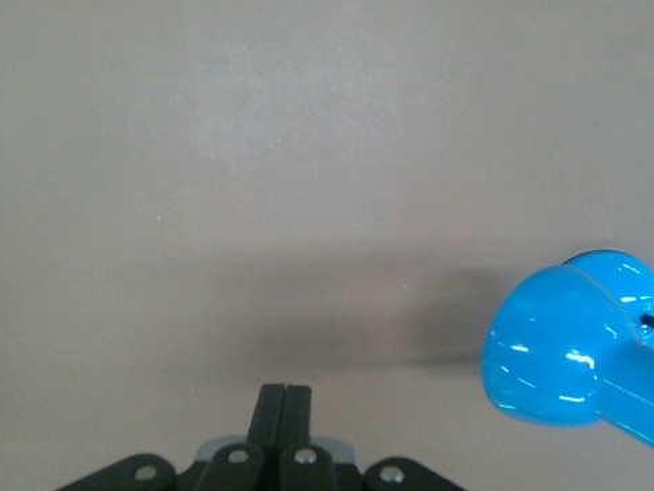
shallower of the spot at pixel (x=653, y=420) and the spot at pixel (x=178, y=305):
spot at pixel (x=653, y=420)
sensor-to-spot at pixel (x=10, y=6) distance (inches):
20.0
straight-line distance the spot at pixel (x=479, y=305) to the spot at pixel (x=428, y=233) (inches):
3.8
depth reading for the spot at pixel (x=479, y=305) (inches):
22.3
